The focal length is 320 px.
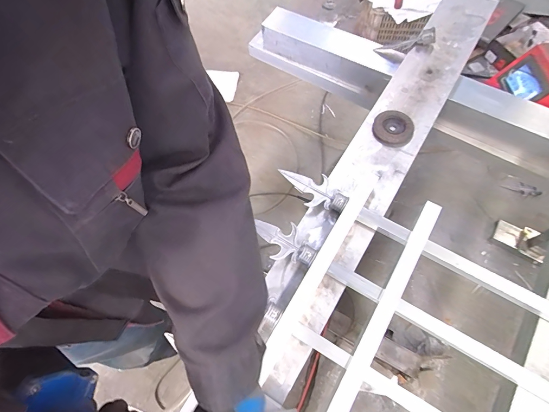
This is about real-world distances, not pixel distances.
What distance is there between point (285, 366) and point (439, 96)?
701mm

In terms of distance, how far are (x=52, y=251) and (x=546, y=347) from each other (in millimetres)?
760

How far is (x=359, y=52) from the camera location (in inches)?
36.05

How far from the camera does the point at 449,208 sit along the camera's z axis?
130.5 centimetres

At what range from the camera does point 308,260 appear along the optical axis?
62.4 cm

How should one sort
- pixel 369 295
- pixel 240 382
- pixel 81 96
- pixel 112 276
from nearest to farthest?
pixel 81 96, pixel 240 382, pixel 112 276, pixel 369 295

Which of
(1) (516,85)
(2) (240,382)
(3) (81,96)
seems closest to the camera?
(3) (81,96)

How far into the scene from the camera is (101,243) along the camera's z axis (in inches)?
9.89

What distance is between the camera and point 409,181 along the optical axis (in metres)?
1.36

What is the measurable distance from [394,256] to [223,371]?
1026mm

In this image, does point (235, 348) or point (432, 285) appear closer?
point (235, 348)

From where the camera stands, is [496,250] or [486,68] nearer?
[496,250]

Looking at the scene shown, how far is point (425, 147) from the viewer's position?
1.36 metres

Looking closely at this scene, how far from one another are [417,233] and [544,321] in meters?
0.27

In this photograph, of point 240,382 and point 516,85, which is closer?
point 240,382

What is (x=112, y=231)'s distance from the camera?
25.6 centimetres

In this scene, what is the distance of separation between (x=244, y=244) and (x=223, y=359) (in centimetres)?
12.2

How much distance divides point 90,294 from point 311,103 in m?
1.34

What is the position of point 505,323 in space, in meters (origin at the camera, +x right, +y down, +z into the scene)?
(0.846, 0.430, 1.161)

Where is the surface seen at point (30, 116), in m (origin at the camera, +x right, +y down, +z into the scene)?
(-0.133, -0.049, 0.172)

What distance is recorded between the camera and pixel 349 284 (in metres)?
0.61

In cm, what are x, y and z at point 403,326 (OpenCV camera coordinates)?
(47.7, 44.5, 116.9)

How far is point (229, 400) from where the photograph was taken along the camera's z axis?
0.33m
